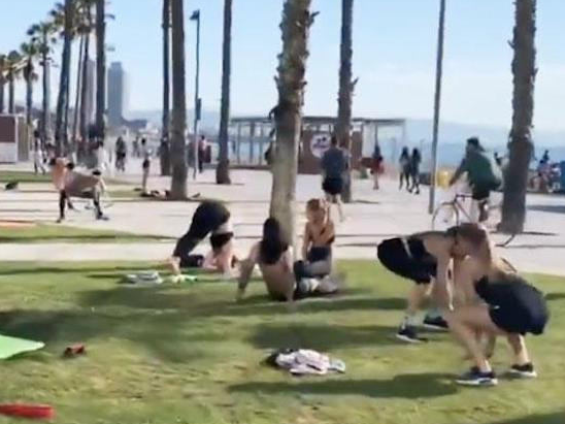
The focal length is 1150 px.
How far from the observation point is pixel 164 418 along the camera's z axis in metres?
6.34

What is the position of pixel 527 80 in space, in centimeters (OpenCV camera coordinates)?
(421, -227, 2055)

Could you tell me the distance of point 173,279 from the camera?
38.9 ft

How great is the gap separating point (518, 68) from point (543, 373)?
13.2 metres

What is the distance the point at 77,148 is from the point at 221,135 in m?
13.7

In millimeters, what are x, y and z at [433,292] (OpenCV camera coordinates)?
(1110, 597, 8708)

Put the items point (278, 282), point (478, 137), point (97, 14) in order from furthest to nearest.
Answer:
point (97, 14), point (478, 137), point (278, 282)

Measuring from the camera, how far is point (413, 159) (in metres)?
38.7

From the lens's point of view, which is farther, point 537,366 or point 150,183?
point 150,183

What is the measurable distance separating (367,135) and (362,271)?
1278 inches

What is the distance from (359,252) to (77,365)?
881cm

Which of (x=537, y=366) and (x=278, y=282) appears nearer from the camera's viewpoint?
(x=537, y=366)

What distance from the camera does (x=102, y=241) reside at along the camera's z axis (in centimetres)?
1591

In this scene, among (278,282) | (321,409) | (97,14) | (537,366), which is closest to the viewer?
(321,409)

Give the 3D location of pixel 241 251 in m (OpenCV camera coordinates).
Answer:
(-0.55, 0.52, 15.39)

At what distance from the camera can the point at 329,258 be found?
1123 cm

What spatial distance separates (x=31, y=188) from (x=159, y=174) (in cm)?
1393

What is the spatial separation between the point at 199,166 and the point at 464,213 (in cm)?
3056

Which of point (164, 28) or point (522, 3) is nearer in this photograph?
point (522, 3)

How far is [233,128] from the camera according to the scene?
50333mm

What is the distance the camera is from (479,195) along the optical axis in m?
17.2

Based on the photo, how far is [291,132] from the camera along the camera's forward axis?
13452 mm

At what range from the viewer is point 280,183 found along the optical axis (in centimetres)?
1317
